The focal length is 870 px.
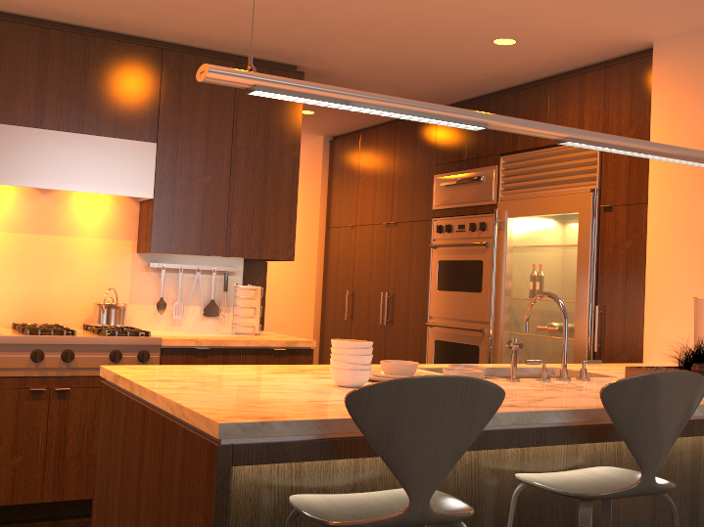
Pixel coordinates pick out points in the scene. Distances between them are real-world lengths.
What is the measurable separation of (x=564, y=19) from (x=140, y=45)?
2350 millimetres

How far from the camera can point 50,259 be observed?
16.4 ft

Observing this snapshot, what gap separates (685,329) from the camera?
419cm

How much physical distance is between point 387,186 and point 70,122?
2.85m

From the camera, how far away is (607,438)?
2.57 metres

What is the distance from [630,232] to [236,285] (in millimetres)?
2415

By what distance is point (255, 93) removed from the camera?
8.96 ft

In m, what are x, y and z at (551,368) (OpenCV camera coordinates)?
(0.91, 0.48, 3.94)

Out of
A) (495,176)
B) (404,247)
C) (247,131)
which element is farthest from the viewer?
(404,247)

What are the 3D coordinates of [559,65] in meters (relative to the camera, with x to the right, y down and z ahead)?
(1.22, -1.17, 5.02)

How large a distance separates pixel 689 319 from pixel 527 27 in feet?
5.45

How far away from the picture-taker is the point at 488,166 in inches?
226

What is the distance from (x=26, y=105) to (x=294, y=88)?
249cm

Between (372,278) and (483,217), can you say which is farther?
(372,278)

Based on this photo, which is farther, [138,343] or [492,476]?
[138,343]

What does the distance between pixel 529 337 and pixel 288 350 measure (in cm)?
148

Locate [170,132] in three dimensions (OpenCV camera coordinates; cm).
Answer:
(-103, -75, 500)

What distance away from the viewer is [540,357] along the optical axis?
5187 millimetres

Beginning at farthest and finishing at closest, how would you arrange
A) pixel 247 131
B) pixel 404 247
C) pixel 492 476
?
1. pixel 404 247
2. pixel 247 131
3. pixel 492 476

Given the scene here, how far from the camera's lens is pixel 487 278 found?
224 inches

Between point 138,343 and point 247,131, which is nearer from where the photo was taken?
point 138,343

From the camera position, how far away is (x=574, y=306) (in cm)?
495

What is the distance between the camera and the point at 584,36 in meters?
4.44
